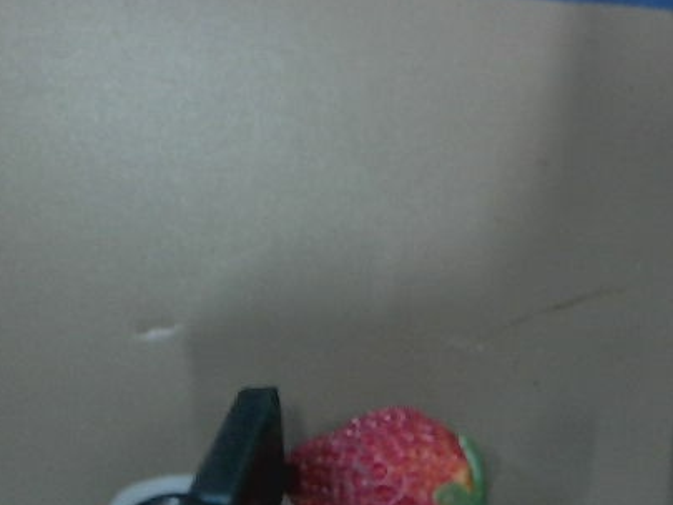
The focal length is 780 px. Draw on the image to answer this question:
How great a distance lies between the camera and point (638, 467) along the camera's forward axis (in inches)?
6.26

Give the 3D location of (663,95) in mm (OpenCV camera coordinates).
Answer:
(59, -28, 135)

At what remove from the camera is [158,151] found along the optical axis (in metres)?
0.141

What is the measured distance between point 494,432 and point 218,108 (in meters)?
0.083

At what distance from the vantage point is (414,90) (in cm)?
13.6

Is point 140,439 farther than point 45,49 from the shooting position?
Yes

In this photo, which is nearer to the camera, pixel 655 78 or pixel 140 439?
pixel 655 78

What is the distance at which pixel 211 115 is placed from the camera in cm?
13.9

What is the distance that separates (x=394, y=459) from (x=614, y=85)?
79 mm

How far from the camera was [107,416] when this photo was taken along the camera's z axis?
0.519 feet

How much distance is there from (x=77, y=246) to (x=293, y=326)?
0.137 ft

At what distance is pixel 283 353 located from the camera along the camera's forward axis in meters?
0.153

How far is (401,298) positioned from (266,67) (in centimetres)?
4.9

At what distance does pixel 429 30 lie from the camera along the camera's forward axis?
5.23 inches

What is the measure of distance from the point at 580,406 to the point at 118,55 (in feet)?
0.359

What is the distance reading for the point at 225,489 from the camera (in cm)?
11.3

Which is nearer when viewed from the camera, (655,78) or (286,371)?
(655,78)

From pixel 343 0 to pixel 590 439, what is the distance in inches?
3.92

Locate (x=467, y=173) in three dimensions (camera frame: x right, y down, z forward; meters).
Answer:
(0.024, -0.014, 0.140)

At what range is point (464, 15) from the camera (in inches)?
5.19

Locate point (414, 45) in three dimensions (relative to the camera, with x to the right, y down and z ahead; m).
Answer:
(0.014, -0.036, 0.134)
